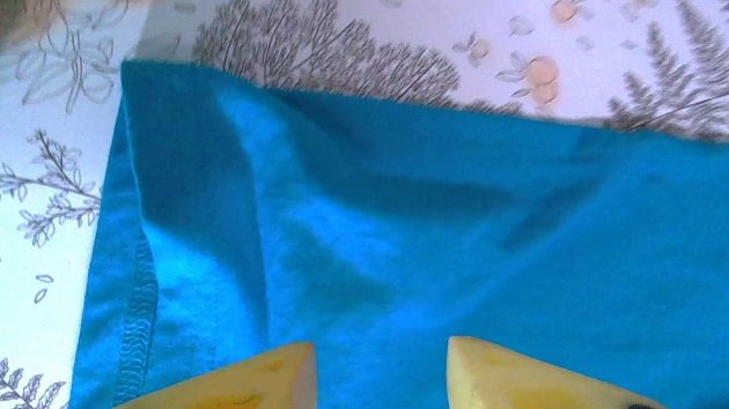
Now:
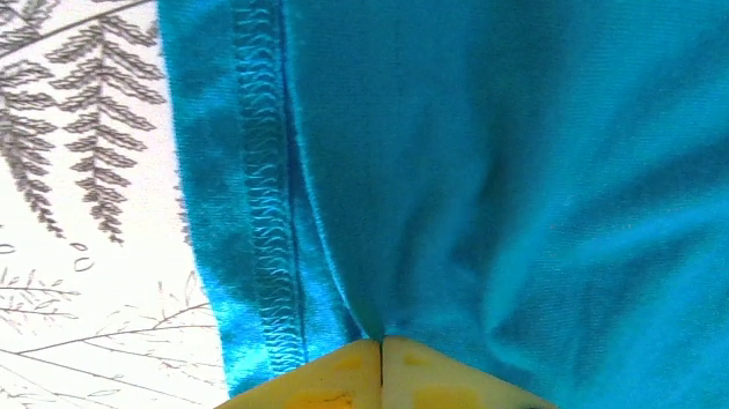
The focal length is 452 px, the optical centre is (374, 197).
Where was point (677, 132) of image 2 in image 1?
out of view
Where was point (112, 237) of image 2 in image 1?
out of view
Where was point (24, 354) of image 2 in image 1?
out of view
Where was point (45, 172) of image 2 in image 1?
out of view
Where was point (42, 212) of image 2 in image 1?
out of view
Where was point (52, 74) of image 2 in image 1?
out of view
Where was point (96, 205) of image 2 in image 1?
out of view
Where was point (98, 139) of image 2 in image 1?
out of view
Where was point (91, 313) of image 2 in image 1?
out of view
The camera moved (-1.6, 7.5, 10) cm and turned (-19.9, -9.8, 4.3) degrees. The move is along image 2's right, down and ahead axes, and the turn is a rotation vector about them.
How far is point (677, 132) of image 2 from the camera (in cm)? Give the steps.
Match in image 1: out of view, so can't triangulate
Estimated depth ≈ 9.0 cm
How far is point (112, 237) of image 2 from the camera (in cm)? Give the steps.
Match in image 1: out of view, so can't triangulate
Estimated depth ≈ 9.6 cm
